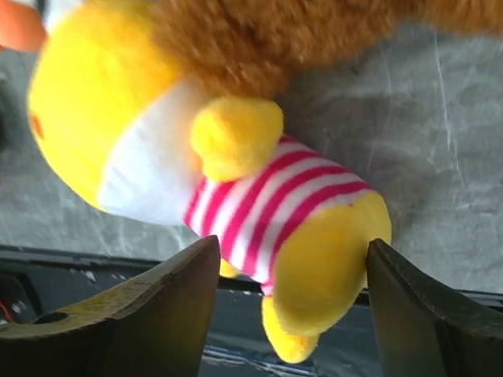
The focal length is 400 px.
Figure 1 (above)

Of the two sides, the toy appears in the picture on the left.
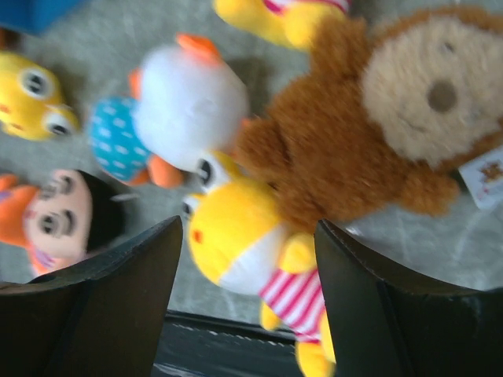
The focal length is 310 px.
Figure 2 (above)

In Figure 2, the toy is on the left.
